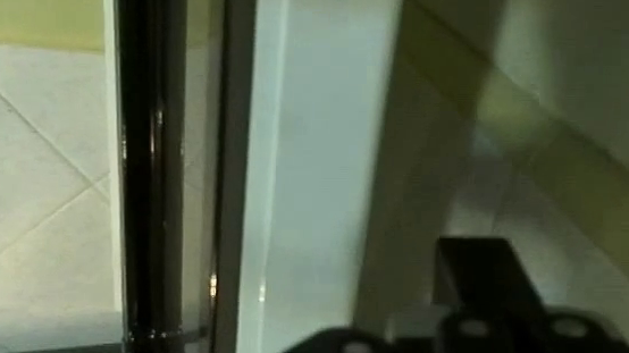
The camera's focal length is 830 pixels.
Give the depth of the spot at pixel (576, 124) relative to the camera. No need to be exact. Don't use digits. Twenty-seven centimetres
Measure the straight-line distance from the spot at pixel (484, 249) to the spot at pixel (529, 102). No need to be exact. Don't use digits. Fifteen centimetres
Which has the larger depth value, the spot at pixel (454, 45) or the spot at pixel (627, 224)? The spot at pixel (454, 45)
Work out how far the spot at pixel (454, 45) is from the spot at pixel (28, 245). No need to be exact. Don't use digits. Twenty-seven centimetres
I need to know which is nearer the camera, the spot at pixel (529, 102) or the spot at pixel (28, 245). The spot at pixel (529, 102)
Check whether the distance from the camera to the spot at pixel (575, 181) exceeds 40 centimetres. Nope
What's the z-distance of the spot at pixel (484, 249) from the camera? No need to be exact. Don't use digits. Sixteen centimetres
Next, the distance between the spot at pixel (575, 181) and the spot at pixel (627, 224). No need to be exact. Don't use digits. Three centimetres
